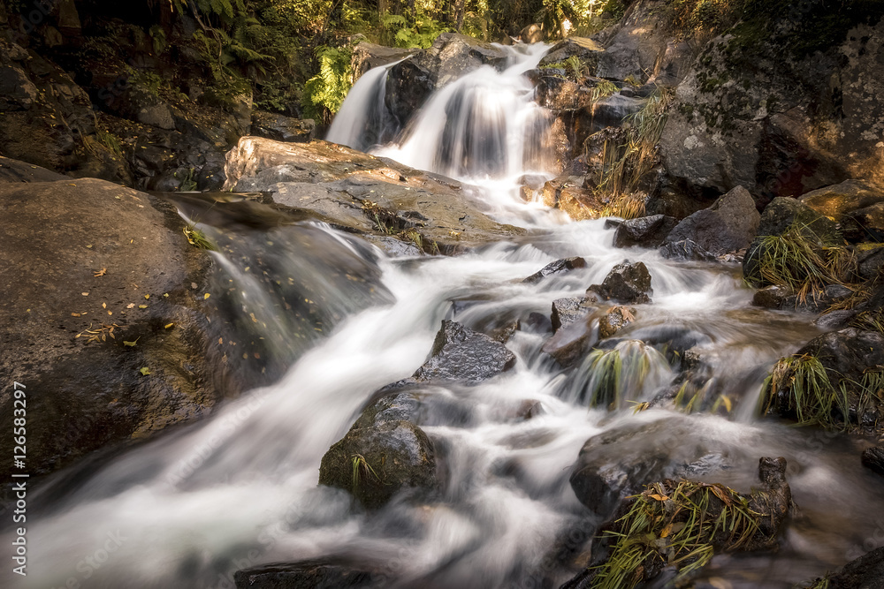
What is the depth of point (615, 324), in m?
4.14
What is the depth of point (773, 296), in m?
4.56
